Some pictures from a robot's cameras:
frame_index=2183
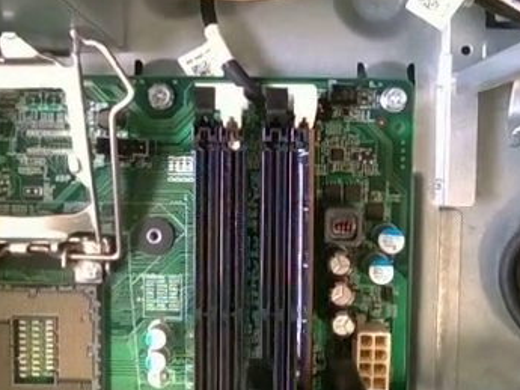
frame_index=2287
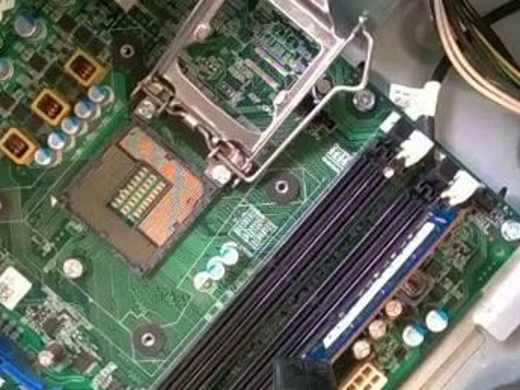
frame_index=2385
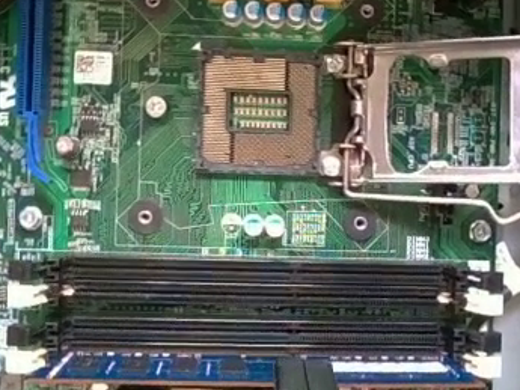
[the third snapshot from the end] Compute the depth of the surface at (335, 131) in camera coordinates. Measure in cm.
18.5 cm
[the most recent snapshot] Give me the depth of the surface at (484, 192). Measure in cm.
21.1 cm
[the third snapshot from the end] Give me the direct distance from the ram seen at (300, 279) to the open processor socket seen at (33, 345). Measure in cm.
8.8 cm
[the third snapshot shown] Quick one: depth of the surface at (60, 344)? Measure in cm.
19.8 cm
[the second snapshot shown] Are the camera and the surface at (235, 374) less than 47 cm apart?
yes
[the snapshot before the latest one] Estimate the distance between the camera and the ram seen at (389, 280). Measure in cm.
19.2 cm
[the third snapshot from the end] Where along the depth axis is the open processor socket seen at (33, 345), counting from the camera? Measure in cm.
18.8 cm
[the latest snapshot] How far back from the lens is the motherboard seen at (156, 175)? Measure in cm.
20.7 cm
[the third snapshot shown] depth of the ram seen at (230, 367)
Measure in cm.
18.6 cm
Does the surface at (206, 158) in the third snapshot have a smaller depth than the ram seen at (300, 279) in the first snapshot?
no
